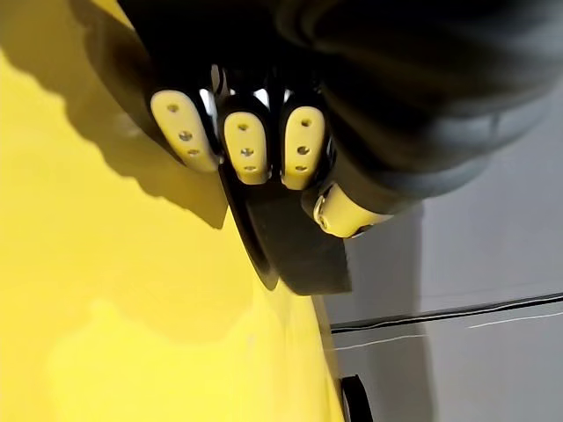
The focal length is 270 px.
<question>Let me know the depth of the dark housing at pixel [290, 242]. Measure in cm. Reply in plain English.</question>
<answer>It's roughly 14.6 centimeters from the lens.</answer>
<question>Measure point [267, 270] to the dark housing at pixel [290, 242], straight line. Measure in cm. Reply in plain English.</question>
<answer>My estimate is 3.2 centimeters.</answer>
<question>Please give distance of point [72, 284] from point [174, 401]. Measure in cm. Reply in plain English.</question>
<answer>My estimate is 5.0 centimeters.</answer>
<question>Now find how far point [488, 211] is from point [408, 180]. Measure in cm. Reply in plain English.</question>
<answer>Around 86.0 centimeters, point to point.</answer>
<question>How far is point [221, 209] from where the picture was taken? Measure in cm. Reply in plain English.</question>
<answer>Point [221, 209] sits about 14.0 centimeters away.</answer>
